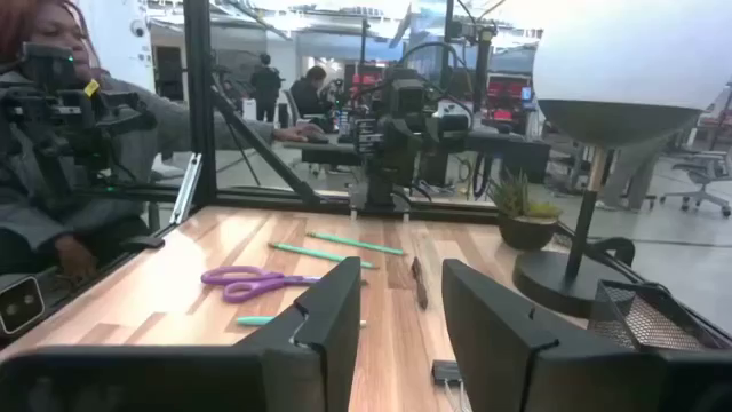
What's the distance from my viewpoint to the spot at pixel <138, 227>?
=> Roughly 67.3 centimeters from the viewpoint.
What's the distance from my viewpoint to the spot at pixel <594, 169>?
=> Roughly 47.6 centimeters from the viewpoint.
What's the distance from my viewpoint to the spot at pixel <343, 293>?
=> Roughly 8.0 centimeters from the viewpoint.
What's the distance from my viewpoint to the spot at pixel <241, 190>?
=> Roughly 81.3 centimeters from the viewpoint.
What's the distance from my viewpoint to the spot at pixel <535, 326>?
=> Roughly 6.6 centimeters from the viewpoint.
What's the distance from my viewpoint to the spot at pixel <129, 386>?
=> Roughly 3.6 centimeters from the viewpoint.
